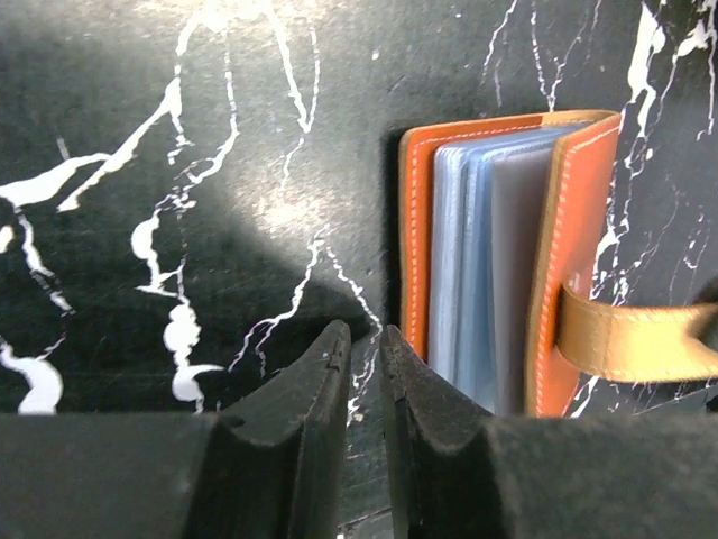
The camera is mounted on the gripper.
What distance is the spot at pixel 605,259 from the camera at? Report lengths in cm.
20.7 cm
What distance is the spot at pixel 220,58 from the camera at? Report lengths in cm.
10.9 cm
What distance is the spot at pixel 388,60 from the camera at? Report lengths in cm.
12.8 cm
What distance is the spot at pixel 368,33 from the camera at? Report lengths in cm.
12.3 cm
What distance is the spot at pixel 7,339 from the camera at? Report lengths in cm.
10.7 cm
